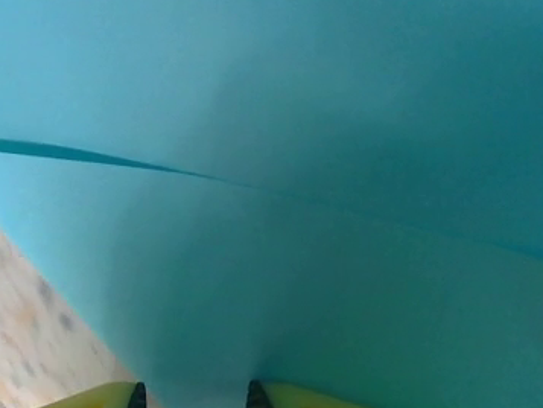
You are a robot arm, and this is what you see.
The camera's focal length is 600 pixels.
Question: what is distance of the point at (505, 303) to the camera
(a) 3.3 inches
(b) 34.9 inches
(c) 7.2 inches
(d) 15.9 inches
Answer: a

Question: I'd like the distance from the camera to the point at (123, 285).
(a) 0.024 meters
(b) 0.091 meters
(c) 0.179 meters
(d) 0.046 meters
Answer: b

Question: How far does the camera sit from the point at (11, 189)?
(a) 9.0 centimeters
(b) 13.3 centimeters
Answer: a

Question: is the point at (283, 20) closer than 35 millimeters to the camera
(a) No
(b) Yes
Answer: a

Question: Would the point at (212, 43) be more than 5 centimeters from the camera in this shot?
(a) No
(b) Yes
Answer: b

